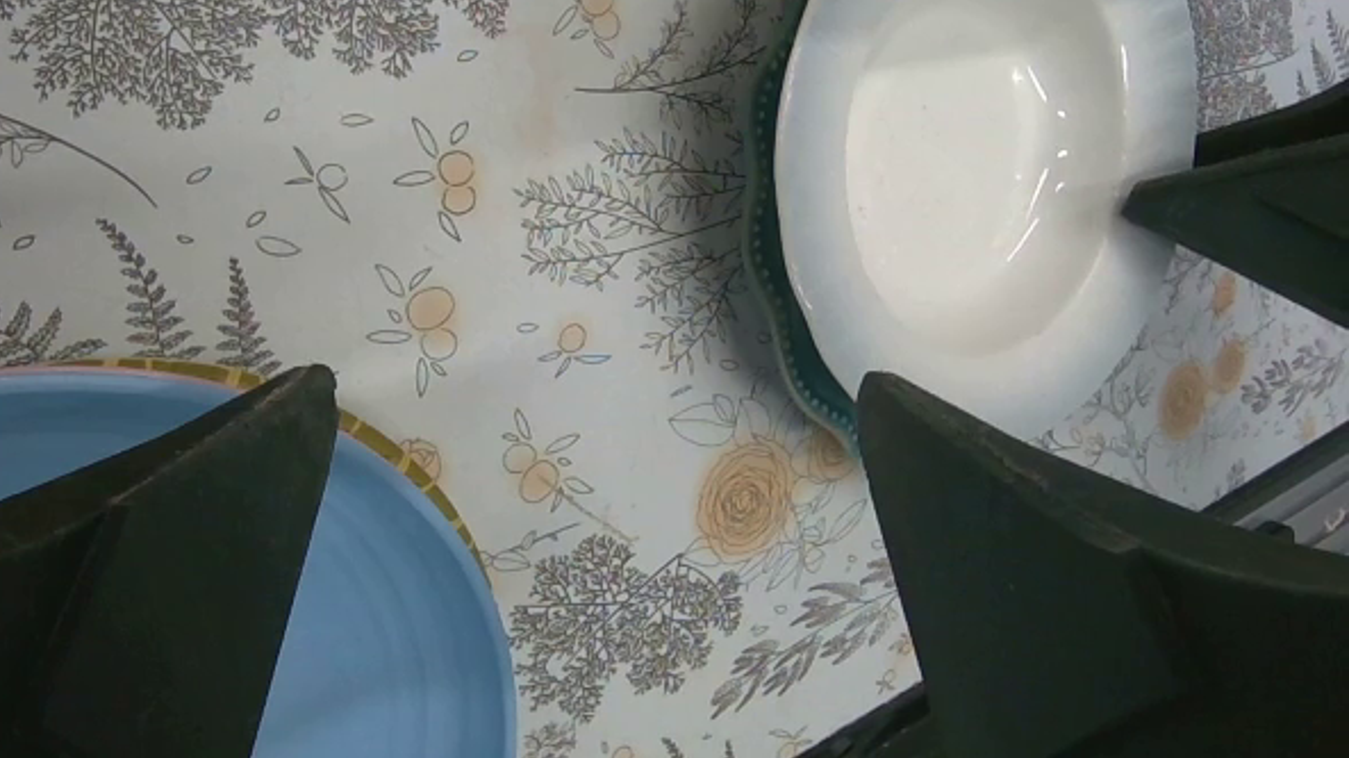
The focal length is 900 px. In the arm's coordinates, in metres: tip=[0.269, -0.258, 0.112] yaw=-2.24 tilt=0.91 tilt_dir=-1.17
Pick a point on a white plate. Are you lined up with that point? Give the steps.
White plate: pixel (992, 64)
Spot straight below the gripper: (410, 319)
Error right in the image ≈ 0.190 m
Error up in the image ≈ 0.074 m
Image right, in the arm's axes = (cos(yaw), sin(yaw)) = (cos(-2.24), sin(-2.24)) = (-0.620, -0.784)
Image up, in the arm's axes = (-sin(yaw), cos(yaw)) = (0.784, -0.620)
Move = error right × image right + error up × image up = 0.190 × (-0.620, -0.784) + 0.074 × (0.784, -0.620) = (-0.060, -0.195) m
New position = tip + move = (0.269, -0.258) + (-0.060, -0.195) = (0.209, -0.453) m
Distance to move = √((-0.060)² + (-0.195)²) = 0.204 m
Lined up (within 0.02 m)? 0.204 ≥ 0.02, so no
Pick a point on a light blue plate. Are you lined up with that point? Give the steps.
Light blue plate: pixel (390, 702)
Spot straight below the gripper: (410, 319)
Error right in the image ≈ -0.015 m
Error up in the image ≈ -0.089 m
Image right, in the arm's axes = (cos(yaw), sin(yaw)) = (cos(-2.24), sin(-2.24)) = (-0.620, -0.784)
Image up, in the arm's axes = (-sin(yaw), cos(yaw)) = (0.784, -0.620)
Move = error right × image right + error up × image up = -0.015 × (-0.620, -0.784) + (-0.089) × (0.784, -0.620) = (-0.060, 0.067) m
New position = tip + move = (0.269, -0.258) + (-0.060, 0.067) = (0.209, -0.191) m
Distance to move = √((-0.060)² + 0.067²) = 0.090 m
Lined up (within 0.02 m)? 0.090 ≥ 0.02, so no
